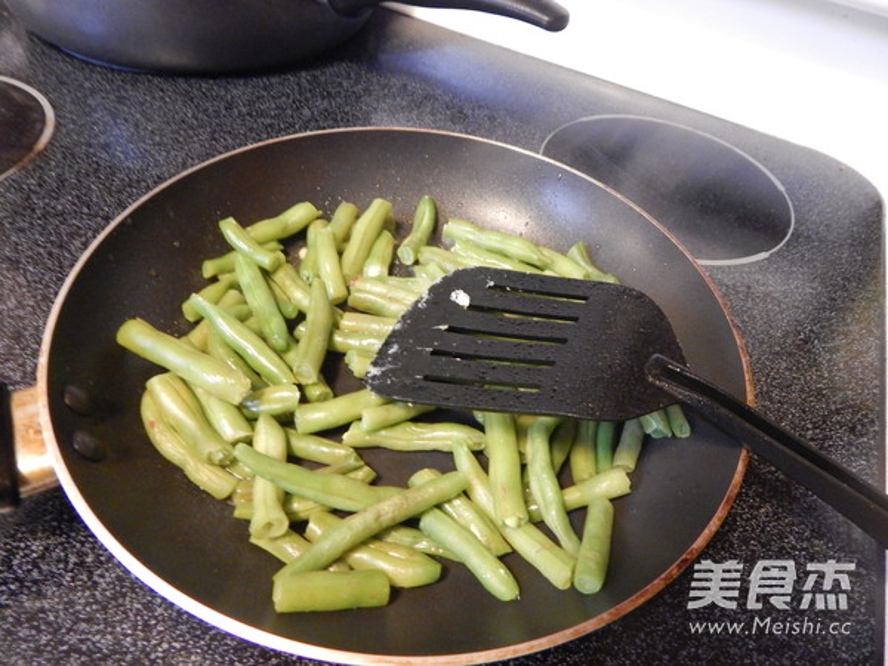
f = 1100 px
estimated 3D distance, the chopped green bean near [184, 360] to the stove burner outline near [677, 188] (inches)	11.6
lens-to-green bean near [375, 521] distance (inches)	16.6
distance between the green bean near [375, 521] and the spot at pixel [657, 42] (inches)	14.3
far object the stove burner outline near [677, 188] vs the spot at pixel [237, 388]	stove burner outline near [677, 188]
